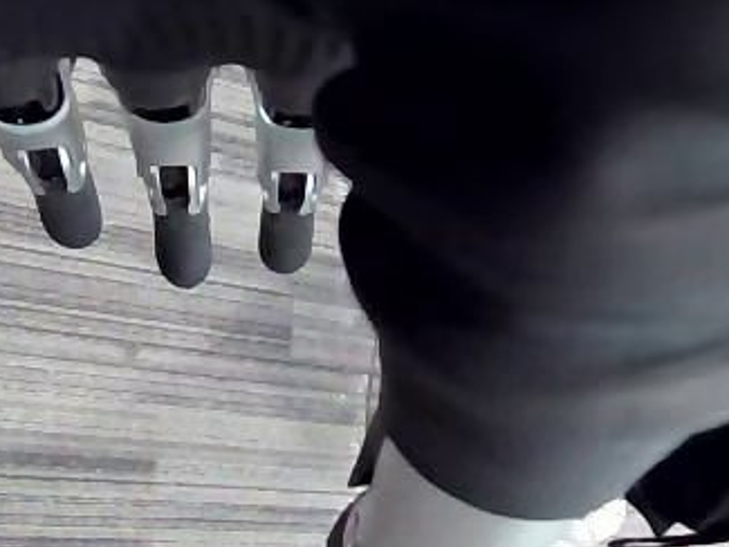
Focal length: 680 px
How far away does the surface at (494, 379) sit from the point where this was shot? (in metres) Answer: In this image, the depth of the surface at (494, 379) is roughly 0.072 m.
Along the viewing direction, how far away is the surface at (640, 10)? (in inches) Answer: The surface at (640, 10) sits 2.0 in from the camera.
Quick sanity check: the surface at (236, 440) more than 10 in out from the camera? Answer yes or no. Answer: yes
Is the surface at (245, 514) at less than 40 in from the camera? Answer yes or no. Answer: yes
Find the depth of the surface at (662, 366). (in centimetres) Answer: The surface at (662, 366) appears at a camera distance of 7.2 cm.
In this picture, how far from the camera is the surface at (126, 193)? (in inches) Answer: Relative to the camera, the surface at (126, 193) sits at a depth of 21.8 in.
